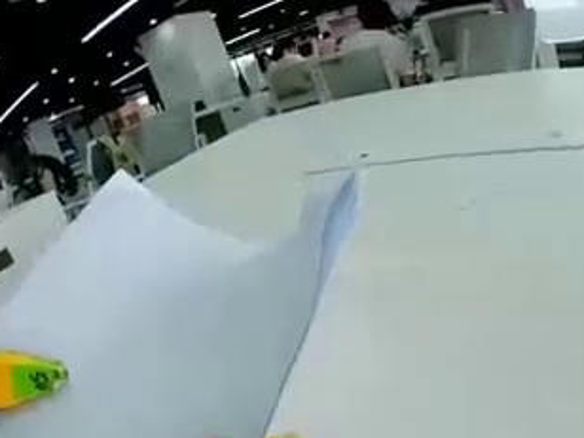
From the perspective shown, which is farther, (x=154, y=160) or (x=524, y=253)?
(x=154, y=160)

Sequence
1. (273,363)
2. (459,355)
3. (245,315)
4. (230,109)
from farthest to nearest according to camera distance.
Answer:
(230,109)
(245,315)
(273,363)
(459,355)

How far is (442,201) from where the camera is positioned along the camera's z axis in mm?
261

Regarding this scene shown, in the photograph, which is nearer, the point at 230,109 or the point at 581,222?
the point at 581,222

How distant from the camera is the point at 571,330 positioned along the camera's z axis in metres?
0.122

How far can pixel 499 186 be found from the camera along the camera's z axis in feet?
0.841

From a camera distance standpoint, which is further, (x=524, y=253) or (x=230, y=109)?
(x=230, y=109)

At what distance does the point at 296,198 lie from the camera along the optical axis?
362 mm

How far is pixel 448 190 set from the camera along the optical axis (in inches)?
10.84

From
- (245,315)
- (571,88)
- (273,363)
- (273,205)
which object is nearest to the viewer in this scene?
(273,363)

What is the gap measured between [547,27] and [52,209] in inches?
98.42

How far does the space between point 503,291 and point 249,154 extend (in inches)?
20.82

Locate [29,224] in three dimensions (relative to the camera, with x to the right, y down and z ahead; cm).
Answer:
(-132.7, -0.2, 172.5)

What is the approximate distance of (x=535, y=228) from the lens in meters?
0.194

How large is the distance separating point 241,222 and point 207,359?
18.2 cm

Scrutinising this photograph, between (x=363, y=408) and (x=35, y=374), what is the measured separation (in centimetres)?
16.1

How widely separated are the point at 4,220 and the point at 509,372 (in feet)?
6.934

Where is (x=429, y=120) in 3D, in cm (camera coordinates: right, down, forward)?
(18.4, -13.3, 50.2)

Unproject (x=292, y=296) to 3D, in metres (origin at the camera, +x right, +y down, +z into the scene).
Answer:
(0.001, 0.039, 0.201)

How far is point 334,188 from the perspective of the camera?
1.152ft

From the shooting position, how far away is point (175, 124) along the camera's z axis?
7.992 feet

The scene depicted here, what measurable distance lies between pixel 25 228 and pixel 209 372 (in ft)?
6.623

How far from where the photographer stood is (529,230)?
0.194 meters
